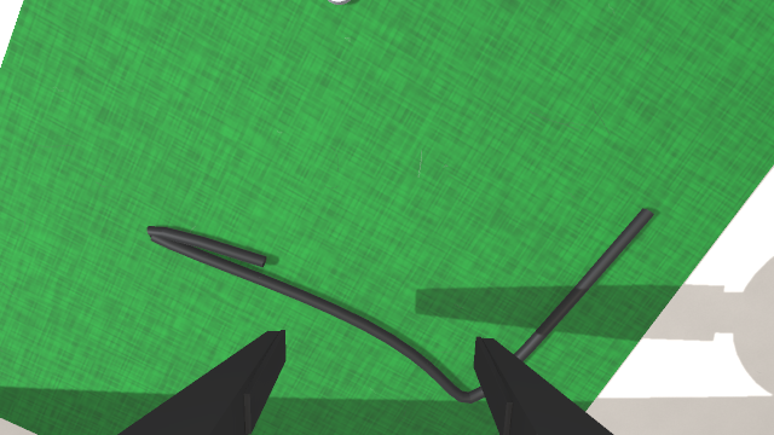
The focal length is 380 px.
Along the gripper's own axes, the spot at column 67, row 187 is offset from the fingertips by 5.5 inches left, 2.0 inches up and 1.8 inches forward.
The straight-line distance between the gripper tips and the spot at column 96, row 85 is 6.3 inches.
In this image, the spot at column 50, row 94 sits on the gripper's left.
